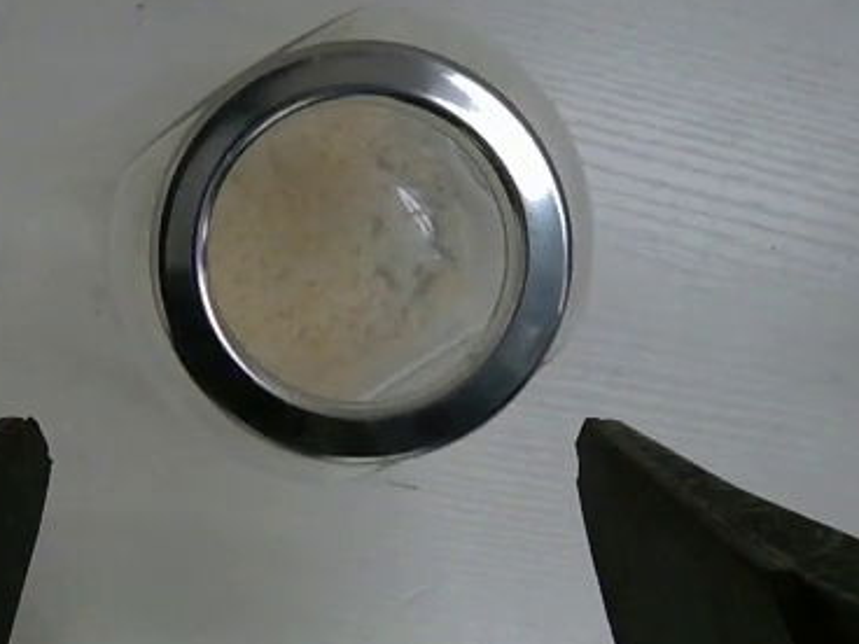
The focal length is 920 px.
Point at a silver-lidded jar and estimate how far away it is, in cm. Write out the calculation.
Location: (351, 243)
Edges: (160, 383), (558, 118)
Span in the image = √((558 - 160)² + (383 - 118)²) = 478 px
Physical span ≈ 13.1 cm
Distance = focal length · physical span / span in the image = 920 · 13.1 / 478 = 25.2 cm
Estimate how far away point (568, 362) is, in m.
0.255
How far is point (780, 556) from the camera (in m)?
0.086
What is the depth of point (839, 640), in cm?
7.1
